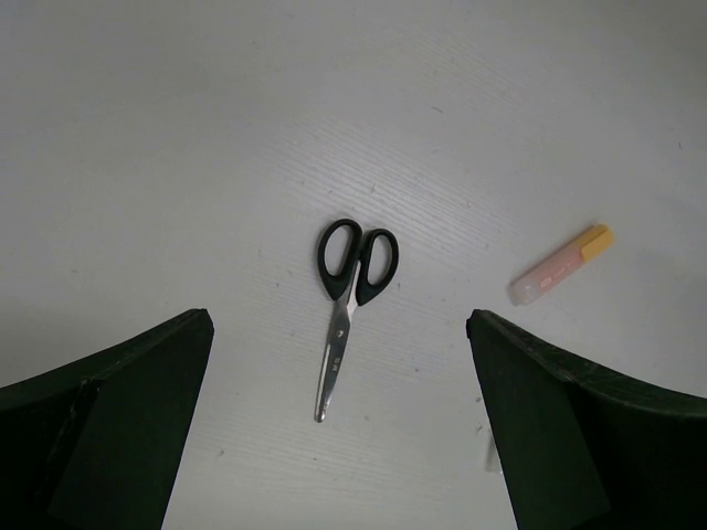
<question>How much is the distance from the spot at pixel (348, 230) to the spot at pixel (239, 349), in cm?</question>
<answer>11.8 cm.</answer>
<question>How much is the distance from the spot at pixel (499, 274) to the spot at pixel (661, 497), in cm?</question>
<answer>32.9 cm.</answer>
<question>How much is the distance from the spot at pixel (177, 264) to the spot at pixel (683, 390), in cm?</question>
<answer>53.4 cm.</answer>
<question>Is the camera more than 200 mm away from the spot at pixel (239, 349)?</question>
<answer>Yes.</answer>
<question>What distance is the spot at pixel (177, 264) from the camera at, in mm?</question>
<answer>291 mm.</answer>
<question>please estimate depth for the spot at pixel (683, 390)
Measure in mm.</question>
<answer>474 mm.</answer>
